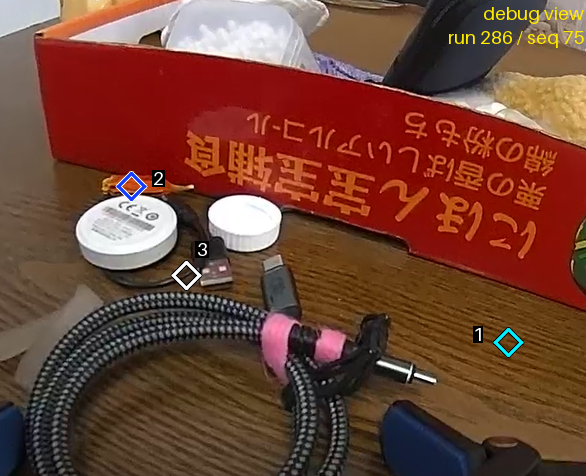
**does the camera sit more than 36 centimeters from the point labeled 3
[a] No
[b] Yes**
[a] No

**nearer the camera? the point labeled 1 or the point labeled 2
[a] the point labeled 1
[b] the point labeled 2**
[a] the point labeled 1

